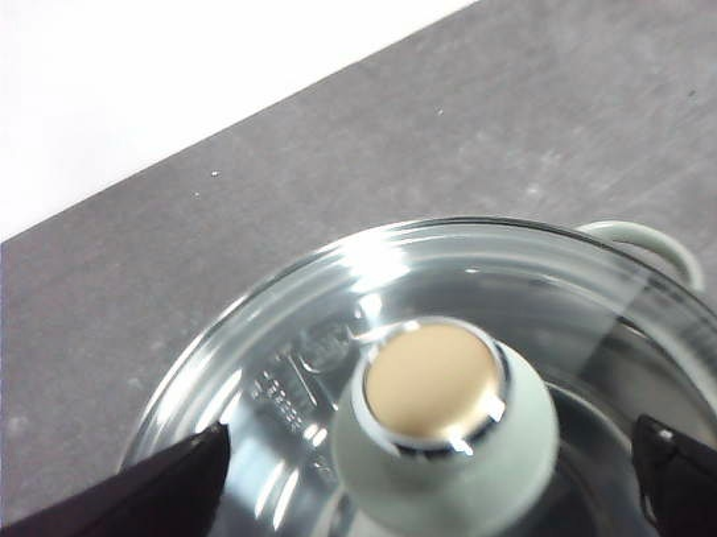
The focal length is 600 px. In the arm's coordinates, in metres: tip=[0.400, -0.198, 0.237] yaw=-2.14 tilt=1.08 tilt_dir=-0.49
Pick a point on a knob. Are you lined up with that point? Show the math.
Knob: pixel (441, 430)
Spot straight below the gripper: (457, 528)
Error right in the picture ≈ -0.001 m
Error up in the picture ≈ 0.017 m
Picture right, in the arm's axes = (cos(yaw), sin(yaw)) = (cos(-2.14), sin(-2.14)) = (-0.539, -0.842)
Picture up, in the arm's axes = (-sin(yaw), cos(yaw)) = (0.842, -0.539)
Move = error right · picture right + error up · picture up = -0.001 · (-0.539, -0.842) + 0.017 · (0.842, -0.539) = (0.015, -0.008) m
Target = tip + move = (0.400, -0.198) + (0.015, -0.008) = (0.415, -0.206) m
Distance to move = √(0.015² + (-0.008)²) = 0.017 m
Lined up (within 0.02 m)? 0.017 < 0.02, so yes
